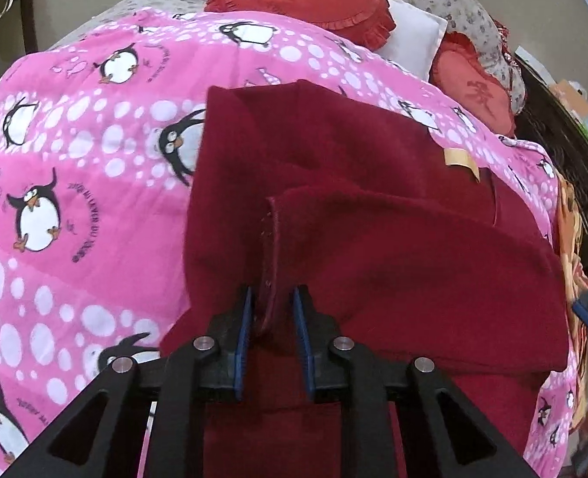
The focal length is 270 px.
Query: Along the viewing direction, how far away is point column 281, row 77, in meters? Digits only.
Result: 0.179
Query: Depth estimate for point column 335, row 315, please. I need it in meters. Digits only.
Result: 0.131
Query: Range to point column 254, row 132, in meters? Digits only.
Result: 0.133
